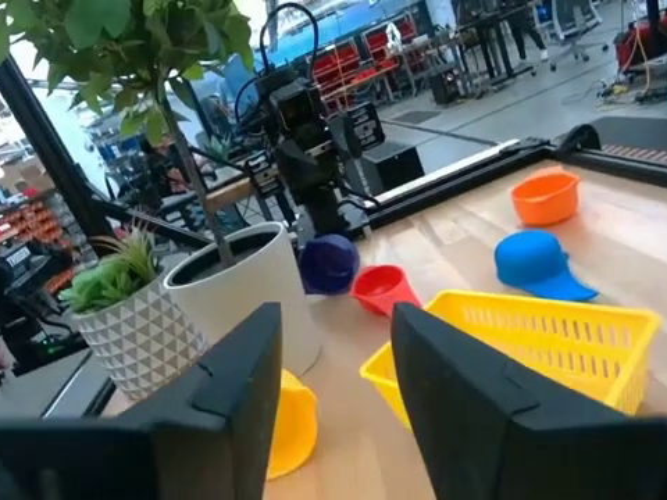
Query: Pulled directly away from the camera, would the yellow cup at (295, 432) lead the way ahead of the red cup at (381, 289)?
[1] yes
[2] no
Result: 2
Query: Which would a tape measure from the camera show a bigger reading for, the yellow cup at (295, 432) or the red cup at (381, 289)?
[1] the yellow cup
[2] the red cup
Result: 2
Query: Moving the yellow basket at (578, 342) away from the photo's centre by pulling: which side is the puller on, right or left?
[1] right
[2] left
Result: 1
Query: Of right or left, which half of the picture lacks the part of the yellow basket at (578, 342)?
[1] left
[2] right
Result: 1
